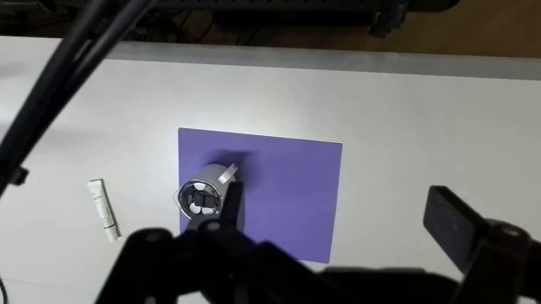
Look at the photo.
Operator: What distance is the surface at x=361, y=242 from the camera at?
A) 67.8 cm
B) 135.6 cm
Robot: A)
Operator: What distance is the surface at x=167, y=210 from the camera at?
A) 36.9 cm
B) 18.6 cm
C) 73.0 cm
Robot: C)
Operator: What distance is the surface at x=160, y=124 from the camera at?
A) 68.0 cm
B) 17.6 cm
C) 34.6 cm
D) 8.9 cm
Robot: A)
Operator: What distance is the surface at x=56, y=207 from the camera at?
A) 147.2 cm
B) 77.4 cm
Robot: B)
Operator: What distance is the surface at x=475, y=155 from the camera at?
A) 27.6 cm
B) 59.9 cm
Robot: B)
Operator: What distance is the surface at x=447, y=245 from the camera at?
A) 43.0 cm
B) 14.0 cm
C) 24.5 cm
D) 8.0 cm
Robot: B)
